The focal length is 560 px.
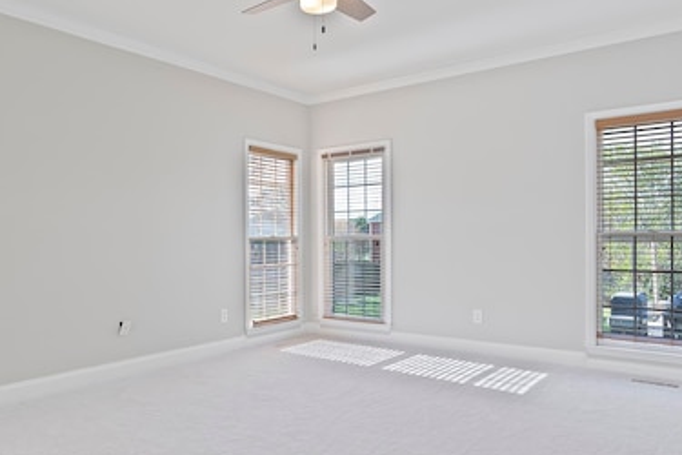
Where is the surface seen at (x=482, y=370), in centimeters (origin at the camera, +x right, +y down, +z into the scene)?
(115, 118, 470)

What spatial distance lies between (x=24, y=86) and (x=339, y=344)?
3673 millimetres

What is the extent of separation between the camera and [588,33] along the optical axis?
4.77 m

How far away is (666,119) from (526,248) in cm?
144

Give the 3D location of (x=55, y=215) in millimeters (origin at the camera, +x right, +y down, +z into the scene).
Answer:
(-2115, -85, 3963)

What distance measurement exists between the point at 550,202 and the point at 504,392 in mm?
1787

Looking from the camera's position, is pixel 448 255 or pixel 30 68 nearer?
pixel 30 68

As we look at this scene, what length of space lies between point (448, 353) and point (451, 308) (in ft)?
1.52

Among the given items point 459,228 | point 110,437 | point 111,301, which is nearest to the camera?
point 110,437

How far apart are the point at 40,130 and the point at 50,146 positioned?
13 centimetres

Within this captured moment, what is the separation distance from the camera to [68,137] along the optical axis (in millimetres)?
4060

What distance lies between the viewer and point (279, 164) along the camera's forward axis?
6203 mm

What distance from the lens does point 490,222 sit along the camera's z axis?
5326 millimetres

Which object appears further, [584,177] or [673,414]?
[584,177]

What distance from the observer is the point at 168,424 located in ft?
10.7

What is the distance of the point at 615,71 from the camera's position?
15.7 feet

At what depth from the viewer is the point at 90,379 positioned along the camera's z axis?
413 centimetres

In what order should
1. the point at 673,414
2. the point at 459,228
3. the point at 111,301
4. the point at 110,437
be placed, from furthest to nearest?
1. the point at 459,228
2. the point at 111,301
3. the point at 673,414
4. the point at 110,437

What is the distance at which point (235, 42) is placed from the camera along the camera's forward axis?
4.66 meters

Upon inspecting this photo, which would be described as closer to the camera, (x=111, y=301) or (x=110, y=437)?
(x=110, y=437)

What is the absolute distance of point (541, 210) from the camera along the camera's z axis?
5.07 m

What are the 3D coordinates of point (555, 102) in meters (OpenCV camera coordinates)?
(1.82, -1.06, 5.04)

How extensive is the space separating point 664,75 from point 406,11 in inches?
82.5
